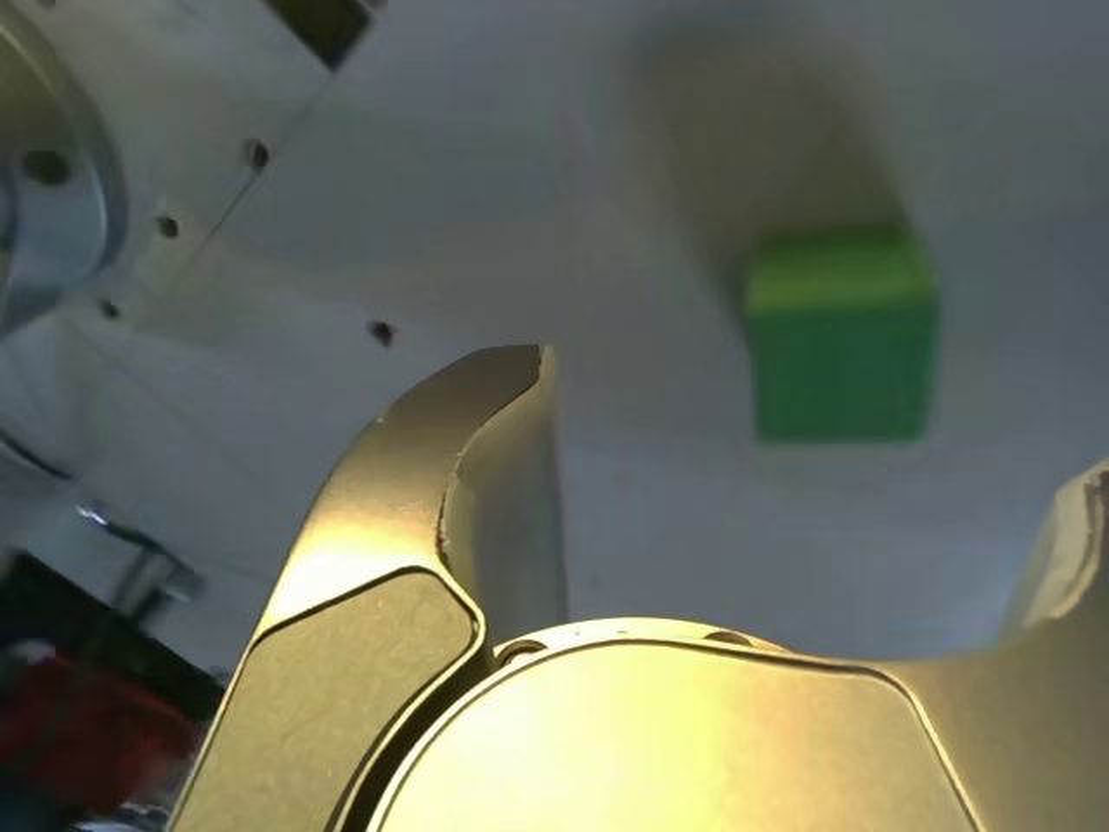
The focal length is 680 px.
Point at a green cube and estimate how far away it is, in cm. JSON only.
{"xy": [841, 335], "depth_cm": 15.4}
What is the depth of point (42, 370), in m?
0.304
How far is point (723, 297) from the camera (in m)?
0.199
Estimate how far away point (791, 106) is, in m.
0.164
